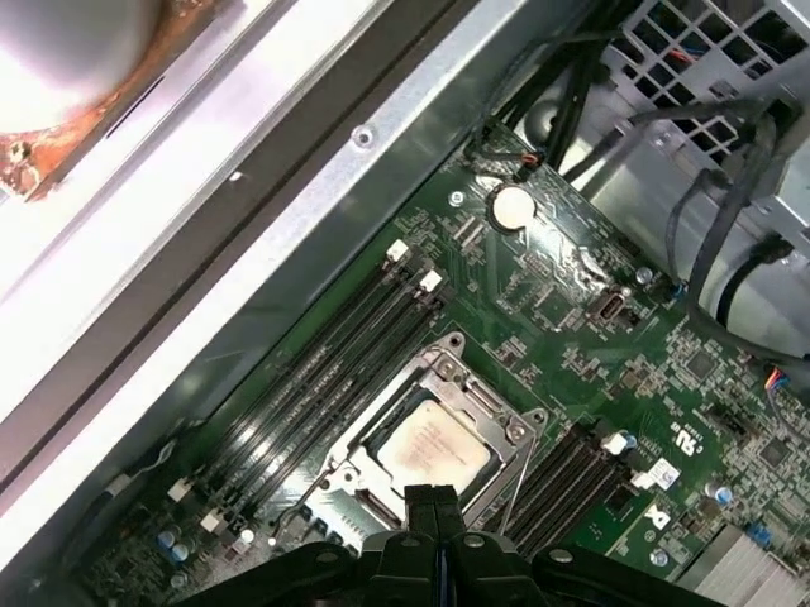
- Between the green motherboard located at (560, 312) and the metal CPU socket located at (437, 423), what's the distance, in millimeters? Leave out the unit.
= 81
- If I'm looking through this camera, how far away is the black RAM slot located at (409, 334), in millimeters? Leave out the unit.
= 241
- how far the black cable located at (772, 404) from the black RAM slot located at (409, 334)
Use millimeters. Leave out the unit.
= 175
